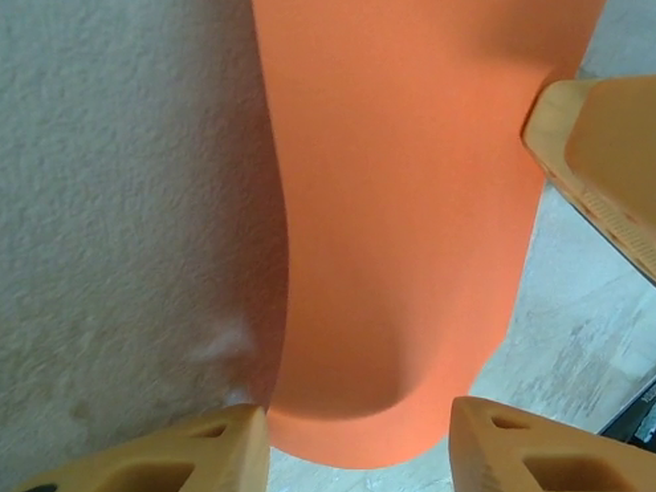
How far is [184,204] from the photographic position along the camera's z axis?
0.074 metres

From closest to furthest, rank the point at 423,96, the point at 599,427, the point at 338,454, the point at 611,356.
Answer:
the point at 423,96 < the point at 338,454 < the point at 611,356 < the point at 599,427

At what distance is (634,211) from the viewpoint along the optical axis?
0.076 metres

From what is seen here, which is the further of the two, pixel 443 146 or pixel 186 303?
pixel 443 146

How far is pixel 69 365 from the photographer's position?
73 mm

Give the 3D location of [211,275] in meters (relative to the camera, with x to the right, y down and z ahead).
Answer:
(-0.018, 0.005, 0.082)

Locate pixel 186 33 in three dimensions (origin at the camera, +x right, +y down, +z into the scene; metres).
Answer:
(-0.017, -0.026, 0.063)

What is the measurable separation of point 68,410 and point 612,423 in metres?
0.397

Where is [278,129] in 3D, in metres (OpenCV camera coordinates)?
(-0.007, -0.018, 0.078)

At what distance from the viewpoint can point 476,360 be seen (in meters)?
0.159

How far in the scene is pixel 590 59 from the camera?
12.7 cm

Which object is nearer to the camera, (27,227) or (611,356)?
(27,227)

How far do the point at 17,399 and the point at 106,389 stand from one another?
0.038 feet

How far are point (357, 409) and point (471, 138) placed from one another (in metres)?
0.066

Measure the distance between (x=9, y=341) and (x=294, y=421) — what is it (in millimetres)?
60

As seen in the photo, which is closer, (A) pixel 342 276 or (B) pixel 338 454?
(A) pixel 342 276

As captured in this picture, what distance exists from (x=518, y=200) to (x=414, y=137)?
51 millimetres

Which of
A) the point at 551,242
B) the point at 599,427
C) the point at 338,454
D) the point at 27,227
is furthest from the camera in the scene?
the point at 599,427

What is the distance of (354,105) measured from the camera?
84mm

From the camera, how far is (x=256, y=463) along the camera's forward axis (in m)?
0.087

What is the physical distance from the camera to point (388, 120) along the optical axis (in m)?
0.090

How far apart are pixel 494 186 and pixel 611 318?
16.6cm

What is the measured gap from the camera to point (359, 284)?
105 millimetres
